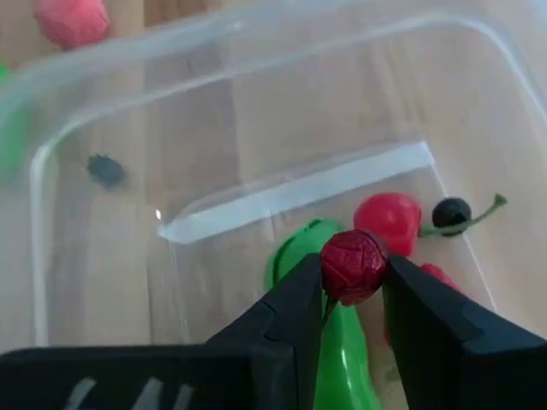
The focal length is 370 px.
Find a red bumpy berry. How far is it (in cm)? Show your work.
Position in the image: (351, 264)
Edge pixels: (353, 229), (353, 303)
Span in pixels = 303 - 229 = 74 px
True span ≈ 1.9 cm
Depth = focal length × true span / span in pixels = 370 × 1.9 / 74 = 9.5 cm
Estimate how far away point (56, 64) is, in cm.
10.6
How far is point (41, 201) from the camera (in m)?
0.11
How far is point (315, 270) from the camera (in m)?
0.09
